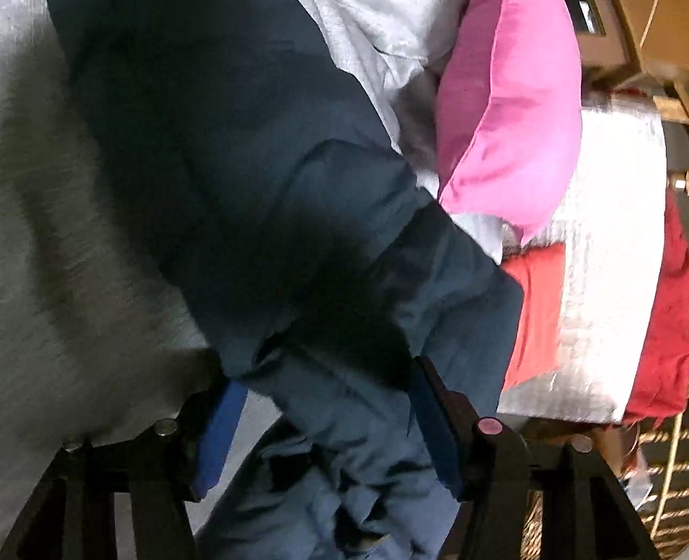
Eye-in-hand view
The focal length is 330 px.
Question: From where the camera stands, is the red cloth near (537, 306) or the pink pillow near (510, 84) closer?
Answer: The pink pillow

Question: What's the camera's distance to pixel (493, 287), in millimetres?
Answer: ~155 millimetres

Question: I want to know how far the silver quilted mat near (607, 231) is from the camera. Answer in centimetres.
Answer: ~69.7 centimetres

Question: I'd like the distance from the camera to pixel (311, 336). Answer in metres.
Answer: ~0.102 metres

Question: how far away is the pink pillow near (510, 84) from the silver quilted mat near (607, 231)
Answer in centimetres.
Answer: ~76.2 centimetres

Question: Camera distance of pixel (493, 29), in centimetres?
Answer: ~21.0 centimetres

